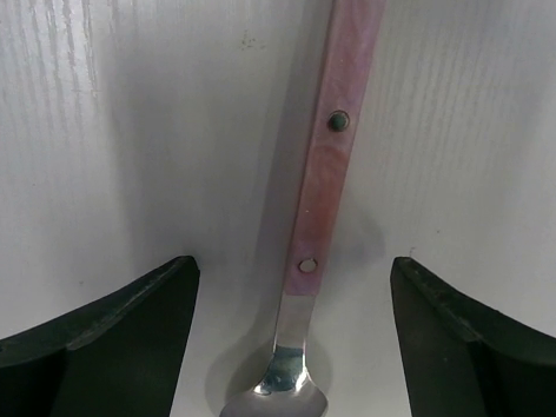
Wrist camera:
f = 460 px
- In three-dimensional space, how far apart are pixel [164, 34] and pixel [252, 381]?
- around 0.131 m
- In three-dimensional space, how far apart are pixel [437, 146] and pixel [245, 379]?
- around 0.115 m
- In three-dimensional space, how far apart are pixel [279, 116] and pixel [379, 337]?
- around 0.099 m
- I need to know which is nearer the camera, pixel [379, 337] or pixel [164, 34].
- pixel [164, 34]
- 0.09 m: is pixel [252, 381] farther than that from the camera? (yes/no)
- yes
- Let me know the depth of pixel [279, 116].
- around 0.129 m
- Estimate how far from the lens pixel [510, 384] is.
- around 0.059 m
